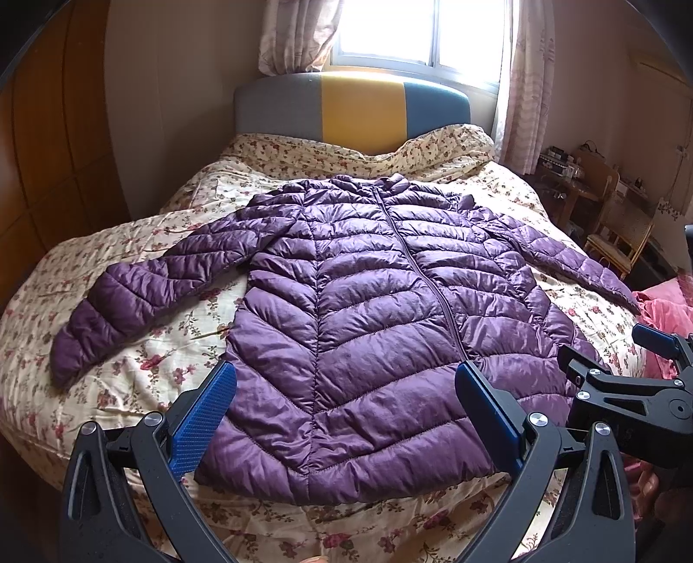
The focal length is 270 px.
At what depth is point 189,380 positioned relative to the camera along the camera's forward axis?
229 millimetres

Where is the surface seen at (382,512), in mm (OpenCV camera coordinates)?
(31, 189, 167)

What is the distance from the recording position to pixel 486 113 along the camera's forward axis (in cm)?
119.4

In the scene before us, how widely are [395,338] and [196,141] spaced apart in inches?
61.15

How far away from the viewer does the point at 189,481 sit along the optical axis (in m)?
0.159

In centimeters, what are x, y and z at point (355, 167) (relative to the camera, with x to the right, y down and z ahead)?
(4.2, -50.7, 102.9)

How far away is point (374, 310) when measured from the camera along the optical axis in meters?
0.283

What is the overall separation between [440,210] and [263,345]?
1.439 ft

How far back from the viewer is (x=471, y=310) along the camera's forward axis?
0.967 ft

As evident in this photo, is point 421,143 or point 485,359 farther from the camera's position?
point 421,143

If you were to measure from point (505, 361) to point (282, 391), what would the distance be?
21.9cm

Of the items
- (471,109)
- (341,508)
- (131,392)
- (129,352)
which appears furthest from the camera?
(471,109)

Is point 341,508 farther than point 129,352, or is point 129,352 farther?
point 129,352

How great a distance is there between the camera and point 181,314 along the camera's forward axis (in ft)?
0.966

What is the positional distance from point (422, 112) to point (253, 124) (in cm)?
76.7

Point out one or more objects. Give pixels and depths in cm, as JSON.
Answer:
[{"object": "bed", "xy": [143, 381], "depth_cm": 21.8}, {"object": "headboard", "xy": [359, 103], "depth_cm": 95.3}]

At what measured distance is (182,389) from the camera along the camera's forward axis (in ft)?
0.721

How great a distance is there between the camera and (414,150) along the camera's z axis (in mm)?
1056
